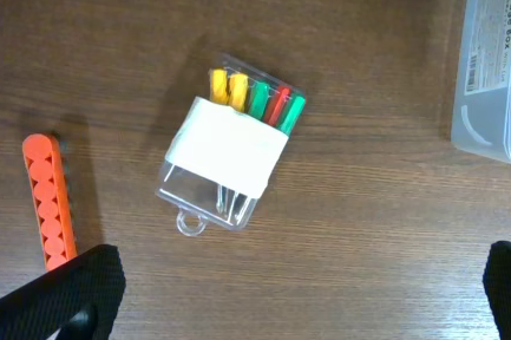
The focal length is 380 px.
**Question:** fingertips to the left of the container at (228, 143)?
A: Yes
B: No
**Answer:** B: No

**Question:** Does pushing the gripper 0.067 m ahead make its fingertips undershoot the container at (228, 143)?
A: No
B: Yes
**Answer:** B: Yes

